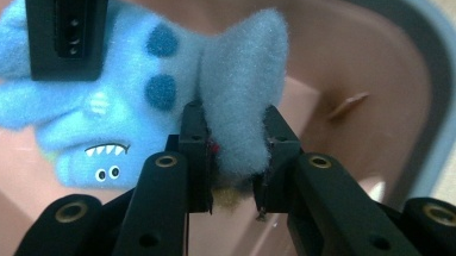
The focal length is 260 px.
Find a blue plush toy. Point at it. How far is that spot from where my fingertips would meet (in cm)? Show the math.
Where the fingertips would meet: pixel (225, 130), depth ≈ 11.4 cm
Blue plush toy: pixel (104, 122), depth ≈ 11.0 cm
Forward = object depth - fingertip depth = 11.0 - 11.4 = -0.4 cm
Right of the fingertips ≈ -5.2 cm
Down from the fingertips ≈ -0.4 cm
Straight-line distance = √(forward² + right² + down²) = √((-0.4)² + (-5.2)² + (-0.4)²) = 5.2 cm
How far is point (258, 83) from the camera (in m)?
0.088
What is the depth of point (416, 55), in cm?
8.5
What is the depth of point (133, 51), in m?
0.105
